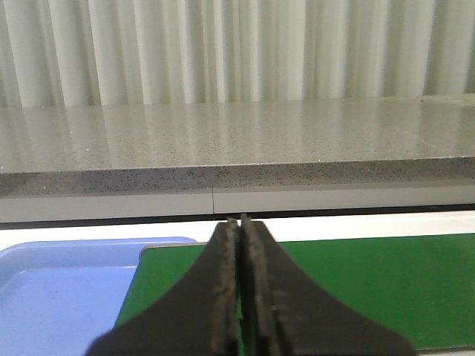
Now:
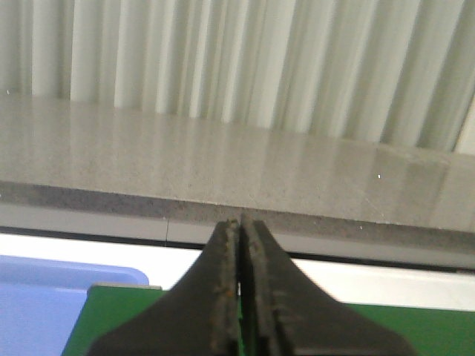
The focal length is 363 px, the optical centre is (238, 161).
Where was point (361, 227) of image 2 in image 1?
[421, 166]
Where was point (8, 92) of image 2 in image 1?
[43, 107]
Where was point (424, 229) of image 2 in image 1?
out of view
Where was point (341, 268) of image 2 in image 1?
[406, 215]
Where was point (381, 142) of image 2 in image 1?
[425, 94]
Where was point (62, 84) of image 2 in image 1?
[91, 91]
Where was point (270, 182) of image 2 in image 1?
[312, 141]
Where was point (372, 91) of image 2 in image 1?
[406, 40]
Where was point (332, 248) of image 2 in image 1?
[392, 196]
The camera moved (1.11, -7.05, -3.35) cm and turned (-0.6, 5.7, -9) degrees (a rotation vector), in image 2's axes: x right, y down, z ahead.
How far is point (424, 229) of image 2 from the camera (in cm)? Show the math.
Match in image 1: out of view, so can't triangulate
Estimated depth ≈ 64.3 cm
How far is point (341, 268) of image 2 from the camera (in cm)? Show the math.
Match in image 1: (406, 215)
Lens distortion: small
Without the rotation = (406, 215) rotated by (0.6, -5.7, 9) degrees = (354, 231)
Shift in y = 231 - 268 = -37 px
Pixels from centre = 231 - 161 = 70 px
Depth = (focal length * move down - pixels from centre * move ahead) / shift = (363 * (-7.05) - 70 * (-3.35)) / (-37) = (-2559.15 - (-234.5)) / (-37) = -2324.65 / (-37) = 62.8 cm
